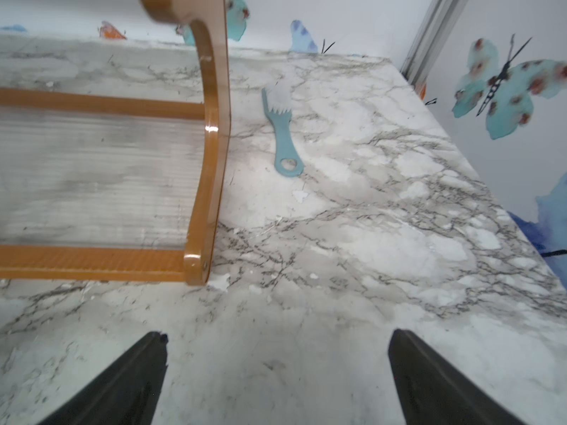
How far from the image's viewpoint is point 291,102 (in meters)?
0.302

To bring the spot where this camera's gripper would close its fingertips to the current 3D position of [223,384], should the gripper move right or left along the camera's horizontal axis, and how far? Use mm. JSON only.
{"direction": "left", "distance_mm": 32}

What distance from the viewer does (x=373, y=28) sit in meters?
0.415

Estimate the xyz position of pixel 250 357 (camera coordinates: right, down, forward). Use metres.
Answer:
(-0.021, 0.085, 0.150)

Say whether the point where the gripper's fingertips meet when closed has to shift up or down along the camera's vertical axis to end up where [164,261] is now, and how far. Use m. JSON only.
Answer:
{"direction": "up", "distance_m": 0.020}

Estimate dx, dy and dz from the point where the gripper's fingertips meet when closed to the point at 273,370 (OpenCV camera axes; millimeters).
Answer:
(-3, 42, 53)

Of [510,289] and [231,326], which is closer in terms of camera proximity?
[231,326]

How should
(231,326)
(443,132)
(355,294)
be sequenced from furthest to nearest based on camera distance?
1. (443,132)
2. (355,294)
3. (231,326)

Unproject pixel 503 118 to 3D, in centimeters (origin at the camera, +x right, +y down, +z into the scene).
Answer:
(28.9, -11.7, 32.9)

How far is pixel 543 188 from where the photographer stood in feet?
0.959

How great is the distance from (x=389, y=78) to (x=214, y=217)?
15.16 inches

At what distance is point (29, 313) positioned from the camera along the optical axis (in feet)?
0.476

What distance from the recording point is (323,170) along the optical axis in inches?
10.18

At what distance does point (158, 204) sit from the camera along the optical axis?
0.660 ft

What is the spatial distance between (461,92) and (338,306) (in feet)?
1.306

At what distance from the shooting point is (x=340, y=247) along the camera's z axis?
206 millimetres

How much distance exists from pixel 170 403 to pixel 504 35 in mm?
514

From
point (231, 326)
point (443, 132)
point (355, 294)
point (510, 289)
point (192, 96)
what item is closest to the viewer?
point (231, 326)

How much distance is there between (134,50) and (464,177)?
48.7cm

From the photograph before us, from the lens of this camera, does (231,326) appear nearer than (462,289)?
Yes

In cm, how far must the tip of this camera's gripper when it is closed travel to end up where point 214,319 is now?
7.9

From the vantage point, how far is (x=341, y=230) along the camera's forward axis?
216mm

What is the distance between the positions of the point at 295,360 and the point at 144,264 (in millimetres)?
112

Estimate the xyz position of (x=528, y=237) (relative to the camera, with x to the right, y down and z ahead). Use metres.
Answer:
(0.290, 0.028, 0.298)

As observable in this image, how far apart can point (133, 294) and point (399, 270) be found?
0.204 m

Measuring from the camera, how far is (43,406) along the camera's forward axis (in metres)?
0.123

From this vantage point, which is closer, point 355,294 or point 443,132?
point 355,294
